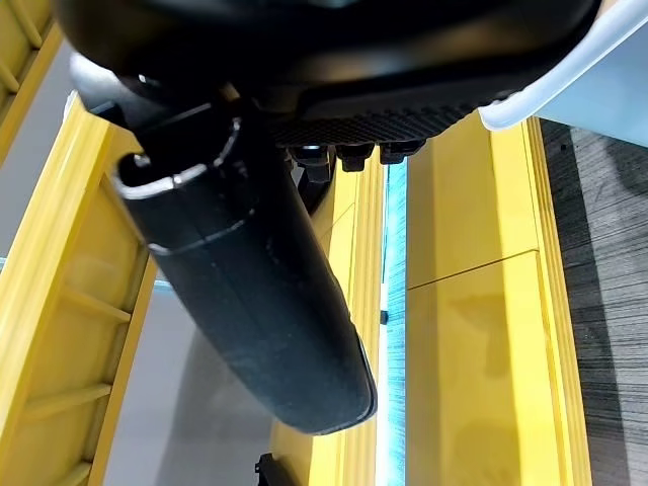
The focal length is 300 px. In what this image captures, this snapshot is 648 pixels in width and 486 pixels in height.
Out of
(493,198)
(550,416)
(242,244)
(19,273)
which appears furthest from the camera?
(493,198)

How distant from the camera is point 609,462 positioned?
1.810ft

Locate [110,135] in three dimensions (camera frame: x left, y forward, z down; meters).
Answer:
(0.271, 0.397, -0.147)

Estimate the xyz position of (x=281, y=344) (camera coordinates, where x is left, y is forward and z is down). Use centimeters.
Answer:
(0.9, 6.9, 2.1)

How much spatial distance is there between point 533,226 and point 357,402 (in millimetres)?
637

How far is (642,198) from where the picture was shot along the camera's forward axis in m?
0.592

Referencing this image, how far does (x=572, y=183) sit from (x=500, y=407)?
0.535 m

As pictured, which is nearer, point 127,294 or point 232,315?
point 232,315

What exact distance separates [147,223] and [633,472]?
83.7cm

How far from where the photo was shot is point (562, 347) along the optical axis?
19.52 inches

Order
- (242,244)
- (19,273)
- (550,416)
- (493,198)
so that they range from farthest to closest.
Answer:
(493,198)
(550,416)
(19,273)
(242,244)

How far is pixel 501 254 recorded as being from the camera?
63.9 centimetres

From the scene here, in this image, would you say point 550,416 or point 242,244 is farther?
point 550,416

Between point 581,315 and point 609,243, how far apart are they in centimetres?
16.0

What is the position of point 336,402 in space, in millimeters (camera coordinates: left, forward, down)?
(-4, 83, 42)

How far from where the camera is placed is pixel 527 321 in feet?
1.823

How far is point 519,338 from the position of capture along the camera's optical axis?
56.2 centimetres

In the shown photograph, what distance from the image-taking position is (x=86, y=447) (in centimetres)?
55.1

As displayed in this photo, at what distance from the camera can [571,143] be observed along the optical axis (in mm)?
732

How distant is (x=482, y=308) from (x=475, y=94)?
0.702m

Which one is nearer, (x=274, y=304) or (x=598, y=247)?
(x=274, y=304)

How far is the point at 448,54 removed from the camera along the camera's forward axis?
4.8 centimetres

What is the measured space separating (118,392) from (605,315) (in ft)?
3.210
